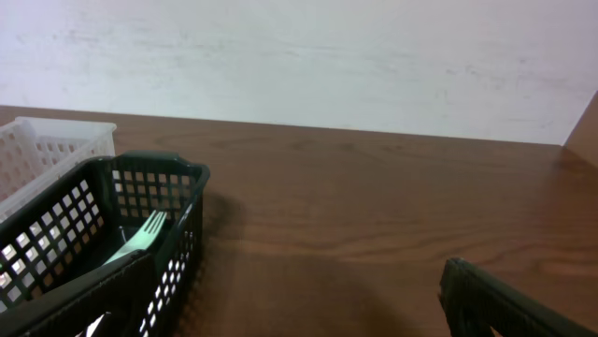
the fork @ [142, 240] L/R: Left.
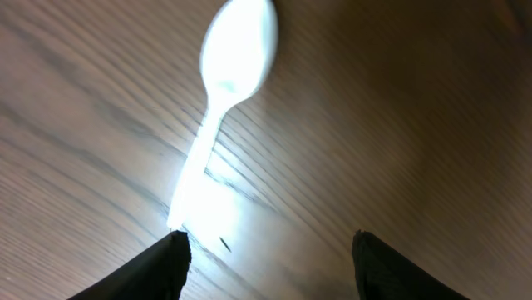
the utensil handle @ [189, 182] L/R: Left.
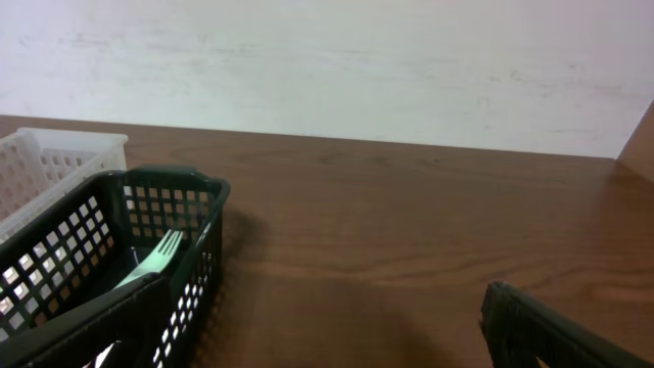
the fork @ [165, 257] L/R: Left.
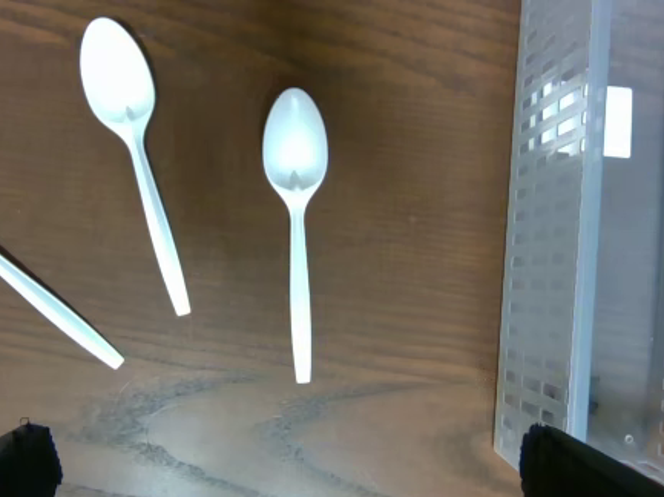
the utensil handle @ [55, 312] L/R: Left.
